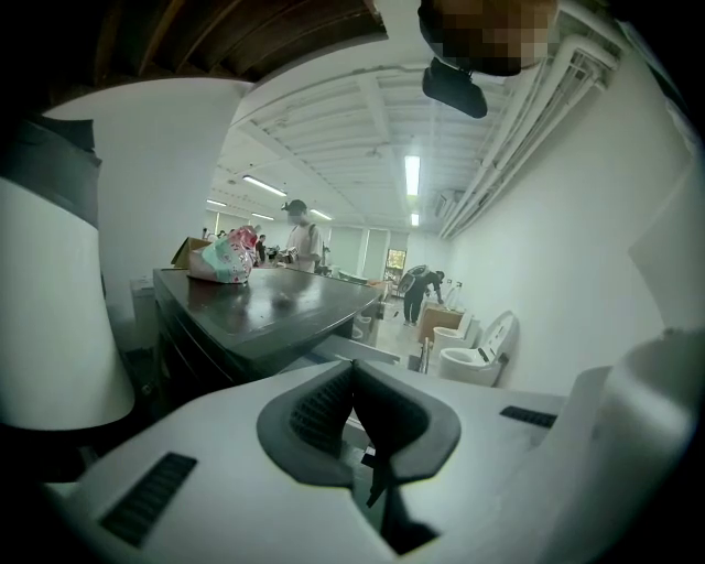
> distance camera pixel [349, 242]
About 503.5 cm.
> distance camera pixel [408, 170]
About 201.5 cm.
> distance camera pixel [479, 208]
About 270.5 cm.
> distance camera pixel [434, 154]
About 198.2 cm.
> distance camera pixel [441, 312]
About 264.8 cm.
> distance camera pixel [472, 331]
About 209.0 cm.
